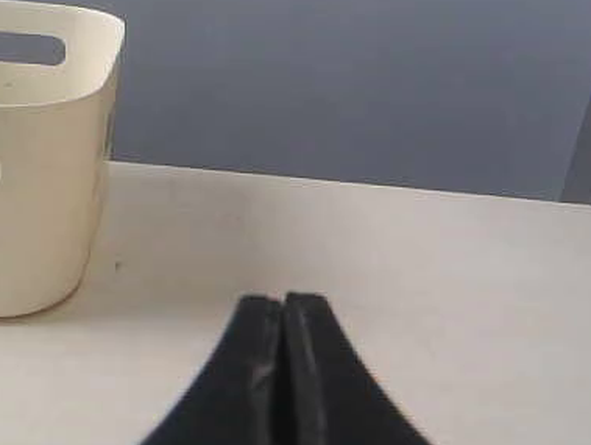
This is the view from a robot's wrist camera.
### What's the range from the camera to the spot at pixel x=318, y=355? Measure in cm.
about 9.8 cm

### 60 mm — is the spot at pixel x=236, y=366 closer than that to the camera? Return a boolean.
false

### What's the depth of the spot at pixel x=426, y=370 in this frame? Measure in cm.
about 47.2 cm

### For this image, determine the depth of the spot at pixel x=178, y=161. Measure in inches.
about 39.6 in

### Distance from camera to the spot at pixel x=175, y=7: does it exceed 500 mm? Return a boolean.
true

